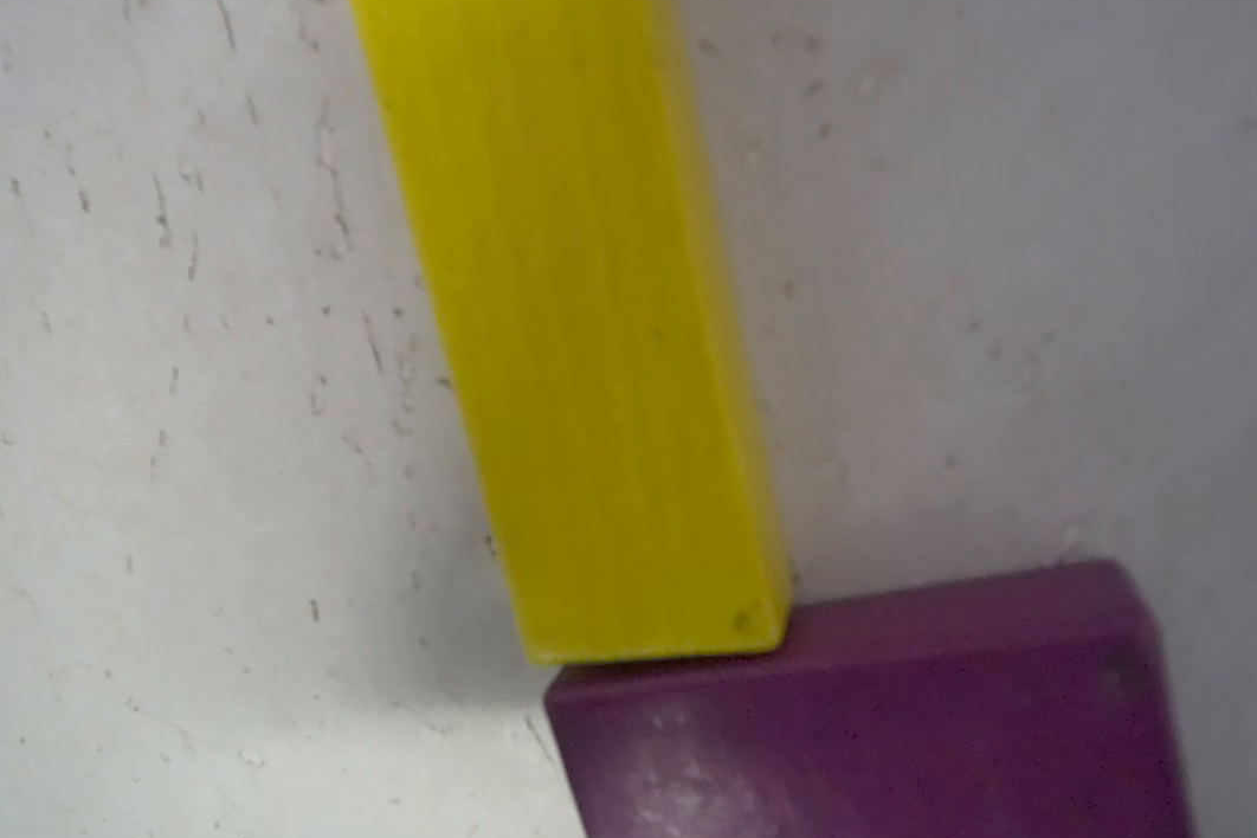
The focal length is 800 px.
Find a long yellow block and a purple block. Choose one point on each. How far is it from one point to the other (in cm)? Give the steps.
Long yellow block: pixel (575, 240), depth ≈ 7.7 cm
Purple block: pixel (883, 761), depth ≈ 7.9 cm
Gap across the image ≈ 5.6 cm
Depth gap = 7.9 - 7.7 = 0.2 cm
Total distance = √(gap across the image² + depth gap²) = √(5.6² + 0.2²) = 5.6 cm
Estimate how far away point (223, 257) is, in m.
0.111
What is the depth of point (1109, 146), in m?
0.070
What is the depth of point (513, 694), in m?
0.112
